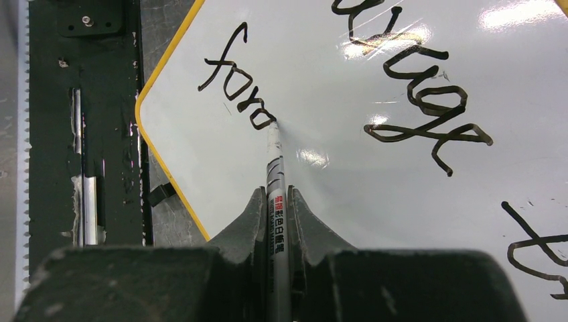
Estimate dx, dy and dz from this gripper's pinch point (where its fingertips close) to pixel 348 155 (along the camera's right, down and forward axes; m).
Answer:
(0.040, -0.020, 0.020)

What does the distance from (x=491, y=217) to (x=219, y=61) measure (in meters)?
0.184

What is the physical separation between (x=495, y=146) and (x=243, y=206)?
0.551 ft

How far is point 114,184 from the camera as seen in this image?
301 mm

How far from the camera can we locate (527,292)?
0.140 metres

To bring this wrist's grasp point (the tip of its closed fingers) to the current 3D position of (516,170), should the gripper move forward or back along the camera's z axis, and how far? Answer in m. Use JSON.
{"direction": "back", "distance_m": 0.020}

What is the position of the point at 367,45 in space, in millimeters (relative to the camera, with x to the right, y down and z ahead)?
(43, -59, 148)

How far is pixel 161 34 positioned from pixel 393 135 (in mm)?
293

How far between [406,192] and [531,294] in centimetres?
7.4

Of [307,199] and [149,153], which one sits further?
[149,153]

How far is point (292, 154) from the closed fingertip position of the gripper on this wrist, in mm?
47

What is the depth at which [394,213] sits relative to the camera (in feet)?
0.539

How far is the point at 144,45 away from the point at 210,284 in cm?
35.9

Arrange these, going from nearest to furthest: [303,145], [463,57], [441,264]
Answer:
1. [441,264]
2. [463,57]
3. [303,145]

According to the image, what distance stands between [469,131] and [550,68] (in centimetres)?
3.6

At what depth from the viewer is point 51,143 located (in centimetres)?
30.2

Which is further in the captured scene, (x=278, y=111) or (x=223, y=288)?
(x=278, y=111)

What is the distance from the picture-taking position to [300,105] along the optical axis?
0.580 ft

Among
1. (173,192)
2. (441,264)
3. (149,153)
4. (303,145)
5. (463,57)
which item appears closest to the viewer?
(441,264)

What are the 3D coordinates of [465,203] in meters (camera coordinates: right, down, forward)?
(0.091, 0.021, 0.144)

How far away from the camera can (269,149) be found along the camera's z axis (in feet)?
0.555

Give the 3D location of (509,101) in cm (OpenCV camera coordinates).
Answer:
(9.8, -2.6, 12.4)

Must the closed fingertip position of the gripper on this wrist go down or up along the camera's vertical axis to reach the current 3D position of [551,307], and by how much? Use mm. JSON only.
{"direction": "down", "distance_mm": 52}

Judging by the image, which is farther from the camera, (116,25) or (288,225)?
(116,25)

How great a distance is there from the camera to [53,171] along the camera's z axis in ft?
0.980

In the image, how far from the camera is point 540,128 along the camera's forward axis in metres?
0.122

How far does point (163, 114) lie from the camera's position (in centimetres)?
24.8
